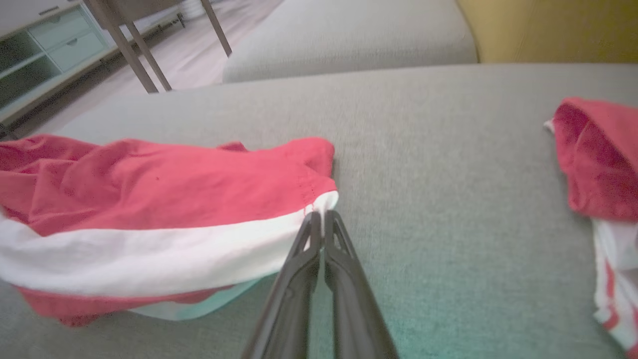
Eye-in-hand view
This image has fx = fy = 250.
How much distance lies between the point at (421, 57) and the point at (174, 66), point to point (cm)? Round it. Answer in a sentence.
The distance separating the point at (421, 57) and the point at (174, 66) is roughly 192 cm.
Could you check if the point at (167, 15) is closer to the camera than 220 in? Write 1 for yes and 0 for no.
1
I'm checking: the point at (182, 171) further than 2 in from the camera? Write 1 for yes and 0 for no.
1
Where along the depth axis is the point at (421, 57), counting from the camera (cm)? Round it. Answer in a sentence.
In camera coordinates, the point at (421, 57) has a depth of 45 cm.
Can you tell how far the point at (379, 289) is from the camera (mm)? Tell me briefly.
The depth of the point at (379, 289) is 137 mm.
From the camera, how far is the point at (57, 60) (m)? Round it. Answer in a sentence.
Seen from the camera, the point at (57, 60) lies at a depth of 1.58 m.
